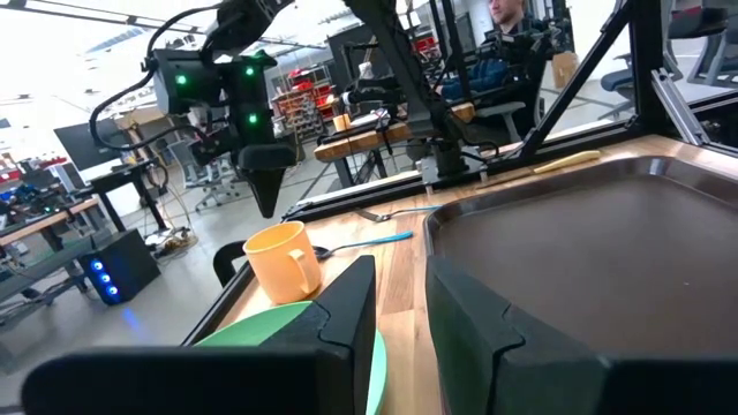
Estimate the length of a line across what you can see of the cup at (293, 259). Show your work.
True size ≈ 8.1 cm
Opposite edges: (256, 274), (314, 252)
Size in pixels = √((314 − 256)² + (274 − 252)²) = 62 px
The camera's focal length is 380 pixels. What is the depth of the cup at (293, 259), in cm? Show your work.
Depth = focal length × true size / size in pixels = 380 × 8.1 / 62 = 49.6 cm
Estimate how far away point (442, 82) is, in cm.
190.9
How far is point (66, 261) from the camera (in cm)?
313.7
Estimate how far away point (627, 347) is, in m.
0.283
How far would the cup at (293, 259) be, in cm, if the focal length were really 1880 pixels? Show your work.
Depth = focal length × true size / size in pixels = 1880 × 8.1 / 62 = 245.6 cm
